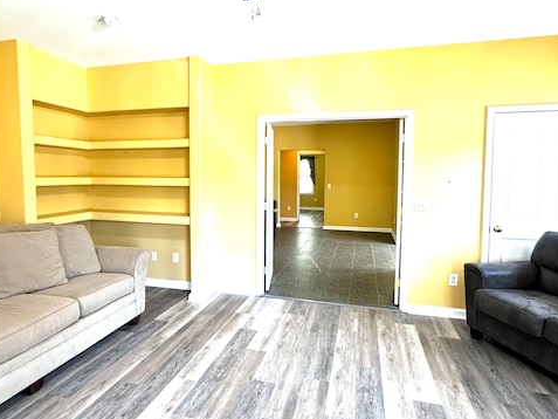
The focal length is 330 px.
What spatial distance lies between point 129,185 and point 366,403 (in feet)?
11.3

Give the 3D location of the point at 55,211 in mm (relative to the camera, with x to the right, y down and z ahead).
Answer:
(-2680, 16, 3791)

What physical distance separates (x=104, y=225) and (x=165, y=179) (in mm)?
1240

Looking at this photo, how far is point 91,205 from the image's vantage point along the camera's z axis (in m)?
4.30

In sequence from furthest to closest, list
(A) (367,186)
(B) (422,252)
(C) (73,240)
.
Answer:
(A) (367,186), (B) (422,252), (C) (73,240)

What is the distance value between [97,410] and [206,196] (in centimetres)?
229

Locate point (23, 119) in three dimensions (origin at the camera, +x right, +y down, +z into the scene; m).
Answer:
(-2.50, -0.88, 3.05)

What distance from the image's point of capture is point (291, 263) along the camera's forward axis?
17.8ft

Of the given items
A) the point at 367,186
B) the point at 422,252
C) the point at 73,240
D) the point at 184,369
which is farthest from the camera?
the point at 367,186

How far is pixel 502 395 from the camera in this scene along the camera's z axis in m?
2.31

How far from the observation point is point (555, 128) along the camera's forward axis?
3114 millimetres

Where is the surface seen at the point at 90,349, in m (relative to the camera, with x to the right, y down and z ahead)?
(-1.58, 1.16, 2.73)

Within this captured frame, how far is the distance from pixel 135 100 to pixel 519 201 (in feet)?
13.9

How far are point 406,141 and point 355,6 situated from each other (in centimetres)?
149

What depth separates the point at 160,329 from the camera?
310 centimetres

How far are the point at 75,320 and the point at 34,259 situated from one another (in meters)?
0.66

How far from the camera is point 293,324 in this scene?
3.27 m

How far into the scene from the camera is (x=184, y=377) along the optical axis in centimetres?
239

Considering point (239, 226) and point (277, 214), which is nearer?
point (239, 226)

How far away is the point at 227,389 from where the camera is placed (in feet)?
7.48

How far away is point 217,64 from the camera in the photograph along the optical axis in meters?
3.79

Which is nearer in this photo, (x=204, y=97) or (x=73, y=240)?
(x=73, y=240)

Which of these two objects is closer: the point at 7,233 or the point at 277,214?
the point at 7,233
